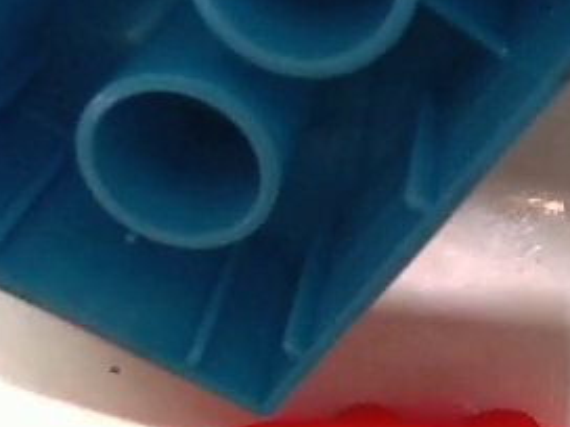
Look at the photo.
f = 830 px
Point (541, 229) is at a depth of seventy-eight millimetres.
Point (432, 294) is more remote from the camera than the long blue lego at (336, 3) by thirty-one millimetres.
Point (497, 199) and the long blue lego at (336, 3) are thirty-one millimetres apart.
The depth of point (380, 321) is eighty-nine millimetres.
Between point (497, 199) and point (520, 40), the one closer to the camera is point (520, 40).
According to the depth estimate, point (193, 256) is sixty-six millimetres from the camera.
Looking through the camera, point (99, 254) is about sixty-two millimetres away.
